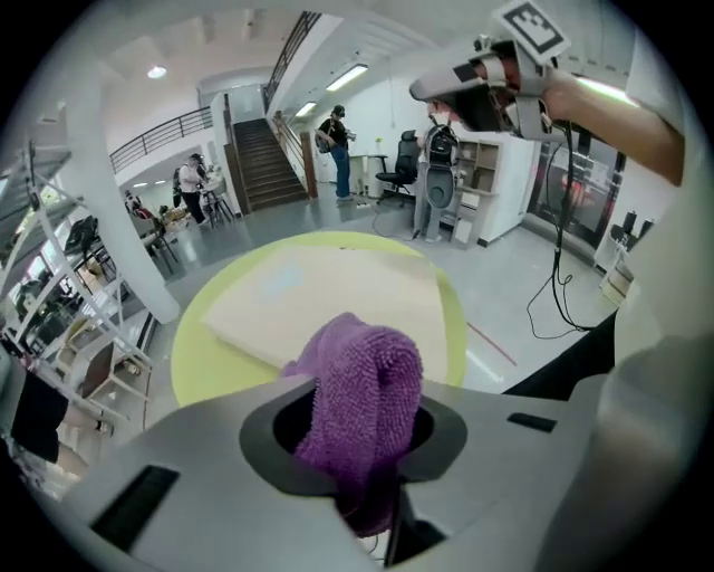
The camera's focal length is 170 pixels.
the dark staircase @ [258, 165] ↔ the point at [210, 264] distance - 3.25 metres
the dark staircase @ [258, 165] distance from viewpoint - 3.11 metres
depth order the point at [473, 286] vs the point at [212, 178] - farther - the point at [212, 178]
